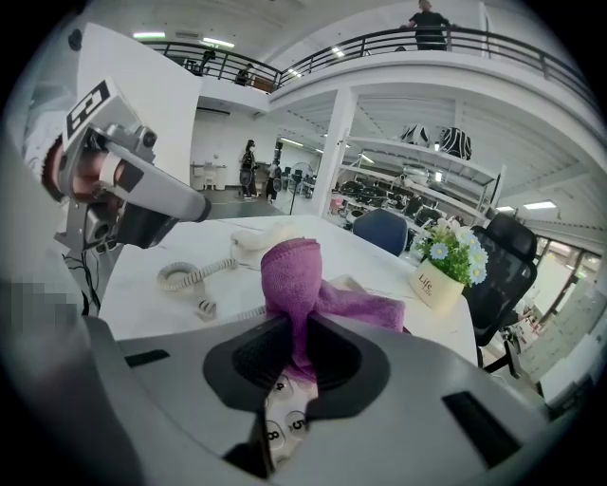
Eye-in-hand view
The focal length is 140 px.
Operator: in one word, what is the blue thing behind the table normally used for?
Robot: sitting
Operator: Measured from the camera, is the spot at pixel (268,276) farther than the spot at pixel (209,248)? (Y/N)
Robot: N
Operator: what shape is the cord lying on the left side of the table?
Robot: it's coiled in a spiral, like a spring.
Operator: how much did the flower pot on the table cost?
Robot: i can't tell its price from the photo.
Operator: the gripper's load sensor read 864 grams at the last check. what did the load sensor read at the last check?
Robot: it read 864 grams.
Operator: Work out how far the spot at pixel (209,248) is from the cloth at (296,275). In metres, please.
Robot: 0.267 meters
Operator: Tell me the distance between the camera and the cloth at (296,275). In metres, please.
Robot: 0.095 meters
